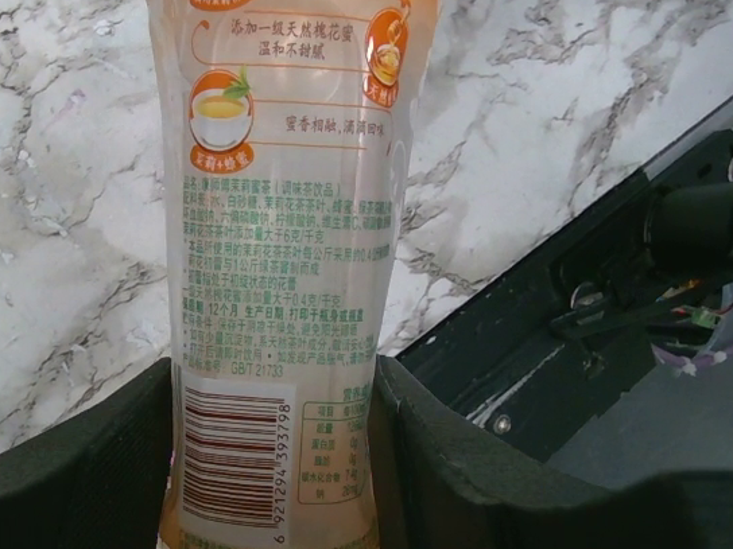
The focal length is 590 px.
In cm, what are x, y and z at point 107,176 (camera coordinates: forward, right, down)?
(25.3, -11.7, -4.4)

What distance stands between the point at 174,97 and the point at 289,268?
1.46 inches

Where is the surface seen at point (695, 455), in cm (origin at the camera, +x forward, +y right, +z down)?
(46.6, 24.8, 13.8)

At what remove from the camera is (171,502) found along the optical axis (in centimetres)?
11.4

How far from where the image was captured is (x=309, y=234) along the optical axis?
10.3 cm

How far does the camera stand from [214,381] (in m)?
0.107

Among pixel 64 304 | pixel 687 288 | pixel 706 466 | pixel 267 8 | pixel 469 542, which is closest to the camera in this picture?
pixel 469 542

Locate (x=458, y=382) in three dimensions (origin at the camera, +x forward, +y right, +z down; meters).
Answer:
(0.357, 0.054, 0.065)

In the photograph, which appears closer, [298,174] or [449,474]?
[449,474]

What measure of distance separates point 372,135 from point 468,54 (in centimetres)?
27.4

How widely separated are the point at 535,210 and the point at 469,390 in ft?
0.395

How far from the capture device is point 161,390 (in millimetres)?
116

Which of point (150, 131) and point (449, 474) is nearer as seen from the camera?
point (449, 474)

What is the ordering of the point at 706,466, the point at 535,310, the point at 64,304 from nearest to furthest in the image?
the point at 64,304
the point at 535,310
the point at 706,466

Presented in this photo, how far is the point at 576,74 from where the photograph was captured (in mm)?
394

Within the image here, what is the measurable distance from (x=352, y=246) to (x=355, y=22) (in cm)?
3.8

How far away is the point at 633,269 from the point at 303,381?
1.166 feet

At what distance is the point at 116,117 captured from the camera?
0.835ft

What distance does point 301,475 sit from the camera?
0.357 ft

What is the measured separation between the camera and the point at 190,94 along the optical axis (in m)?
0.101

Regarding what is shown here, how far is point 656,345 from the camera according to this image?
43.6cm

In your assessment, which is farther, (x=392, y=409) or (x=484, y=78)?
(x=484, y=78)

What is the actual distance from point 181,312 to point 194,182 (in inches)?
0.99
